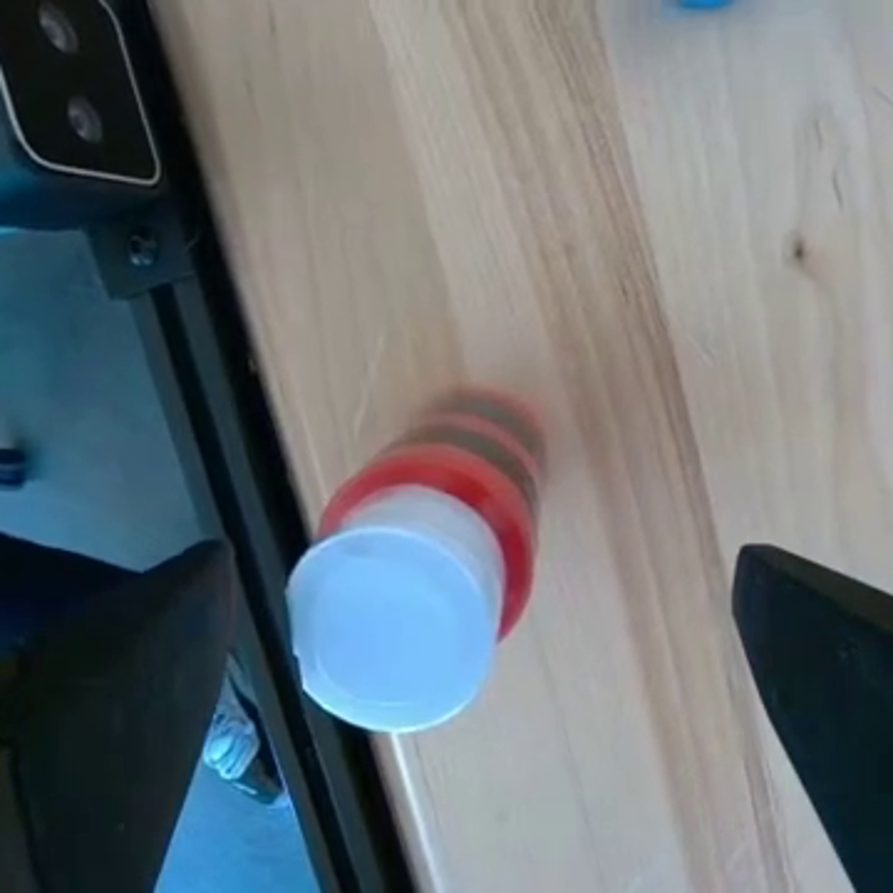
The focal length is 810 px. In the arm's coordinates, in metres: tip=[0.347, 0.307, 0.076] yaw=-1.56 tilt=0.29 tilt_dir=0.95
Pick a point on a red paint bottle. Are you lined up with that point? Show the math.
Red paint bottle: at (410, 584)
Spot straight below the gripper: (495, 577)
Error right in the image ~ -0.008 m
Error up in the image ~ 0.004 m
Image right, in the arm's axes = (cos(yaw), sin(yaw)) = (cos(-1.56), sin(-1.56)) = (0.011, -1.000)
Image up, in the arm's axes = (-sin(yaw), cos(yaw)) = (1.000, 0.011)
Move = error right * image right + error up * image up = -0.008 * (0.011, -1.000) + 0.004 * (1.000, 0.011) = (0.004, 0.008) m
Target = tip + move = (0.347, 0.307) + (0.004, 0.008) = (0.351, 0.315) m
Length of the move = sqrt(0.004**2 + 0.008**2) = 0.009 m
Lined up (within 0.02 m)? 0.009 < 0.02, so yes
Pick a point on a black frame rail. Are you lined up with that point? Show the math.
Black frame rail: at (251, 499)
Spot straight below the gripper: (495, 577)
Error right in the image ~ -0.073 m
Error up in the image ~ -0.015 m, ignoring height (the point only appears above the landing spot because of the viewpoint)
Image right, in the arm's axes = (cos(yaw), sin(yaw)) = (cos(-1.56), sin(-1.56)) = (0.011, -1.000)
Image up, in the arm's axes = (-sin(yaw), cos(yaw)) = (1.000, 0.011)
Move = error right * image right + error up * image up = -0.073 * (0.011, -1.000) + (-0.015) * (1.000, 0.011) = (-0.016, 0.073) m
Target = tip + move = (0.347, 0.307) + (-0.016, 0.073) = (0.331, 0.380) m
Length of the move = sqrt((-0.016)**2 + 0.073**2) = 0.075 m
Lined up (within 0.02 m)? 0.075 >= 0.02, so no
